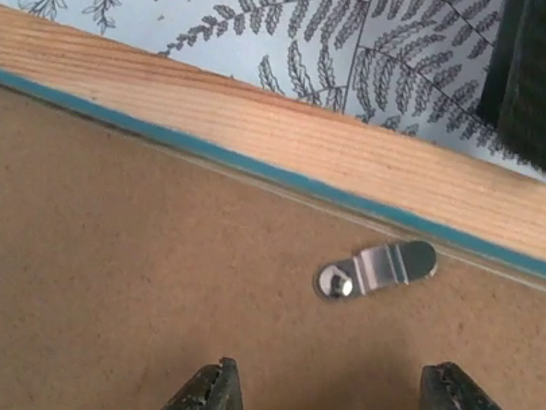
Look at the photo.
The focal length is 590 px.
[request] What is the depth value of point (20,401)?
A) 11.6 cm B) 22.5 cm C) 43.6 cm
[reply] A) 11.6 cm
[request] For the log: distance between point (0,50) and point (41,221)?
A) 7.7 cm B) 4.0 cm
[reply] B) 4.0 cm
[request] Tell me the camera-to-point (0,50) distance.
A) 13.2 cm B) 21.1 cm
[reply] A) 13.2 cm
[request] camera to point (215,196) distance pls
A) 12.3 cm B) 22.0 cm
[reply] A) 12.3 cm
